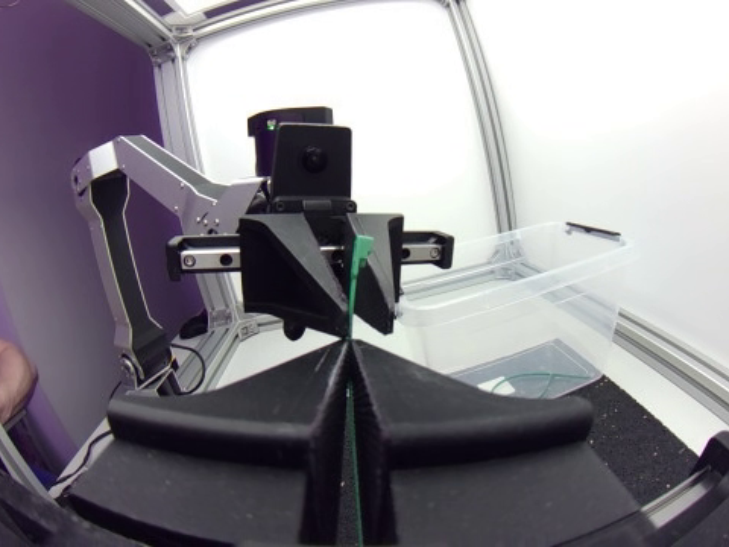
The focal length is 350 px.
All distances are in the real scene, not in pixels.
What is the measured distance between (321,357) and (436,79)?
830 mm

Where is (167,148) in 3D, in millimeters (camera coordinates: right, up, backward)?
(-475, 299, -698)

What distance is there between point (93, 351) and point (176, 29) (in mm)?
1324

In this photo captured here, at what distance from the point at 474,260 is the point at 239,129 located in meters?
0.616

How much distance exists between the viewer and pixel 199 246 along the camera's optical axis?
171 millimetres

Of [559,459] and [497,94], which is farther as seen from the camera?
[497,94]

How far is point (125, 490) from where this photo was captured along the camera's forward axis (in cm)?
2.7

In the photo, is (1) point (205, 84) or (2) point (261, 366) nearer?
(2) point (261, 366)

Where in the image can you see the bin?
[535, 274]

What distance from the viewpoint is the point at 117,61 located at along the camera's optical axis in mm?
1127

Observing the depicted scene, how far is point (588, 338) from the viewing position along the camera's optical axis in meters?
0.329

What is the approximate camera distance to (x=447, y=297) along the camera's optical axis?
79.6 centimetres

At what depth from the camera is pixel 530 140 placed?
63.2 cm

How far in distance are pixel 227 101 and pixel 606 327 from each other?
2.842 ft

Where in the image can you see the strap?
(360, 252)

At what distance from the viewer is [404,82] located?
0.729m

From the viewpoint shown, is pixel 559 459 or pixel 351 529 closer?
pixel 559 459

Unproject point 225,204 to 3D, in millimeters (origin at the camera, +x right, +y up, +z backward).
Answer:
(-132, 65, -304)

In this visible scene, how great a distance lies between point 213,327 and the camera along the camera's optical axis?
2.566ft
